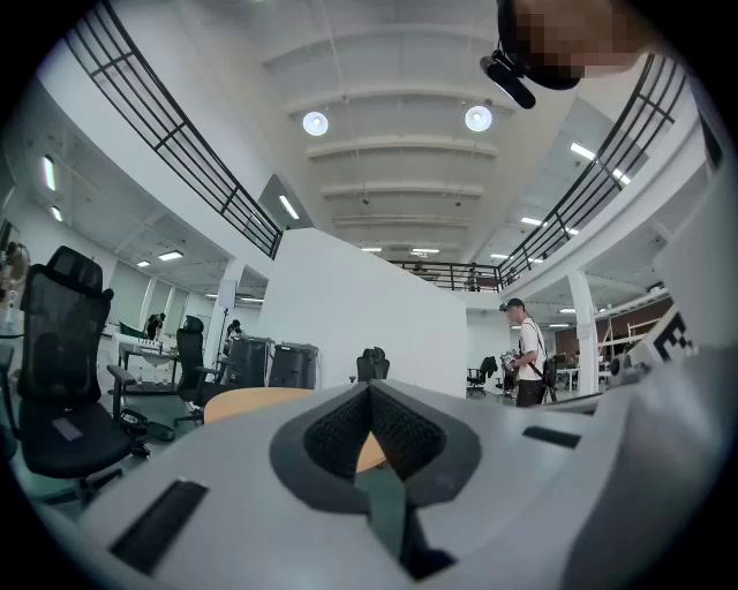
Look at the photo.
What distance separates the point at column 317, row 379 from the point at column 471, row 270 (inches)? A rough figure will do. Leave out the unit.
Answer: 220
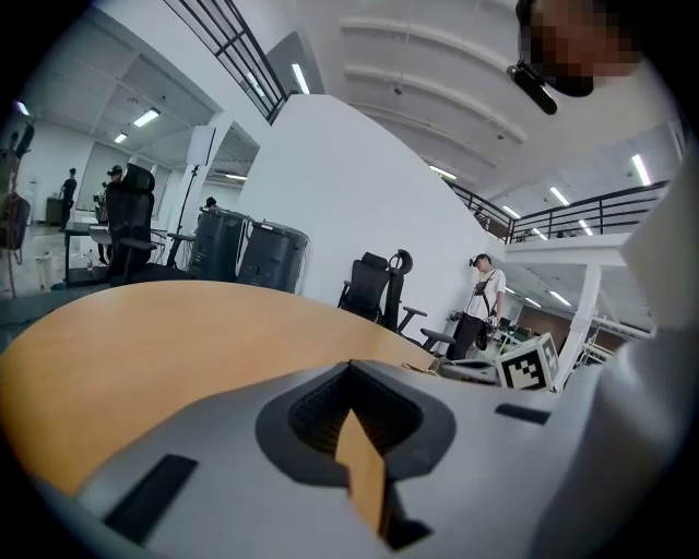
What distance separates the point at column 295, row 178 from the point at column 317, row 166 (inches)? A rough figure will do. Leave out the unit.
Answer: 15
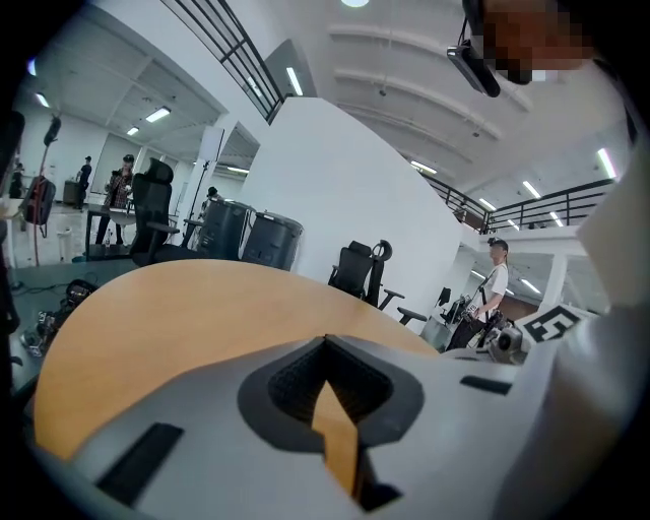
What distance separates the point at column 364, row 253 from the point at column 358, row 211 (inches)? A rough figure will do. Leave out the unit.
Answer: 27
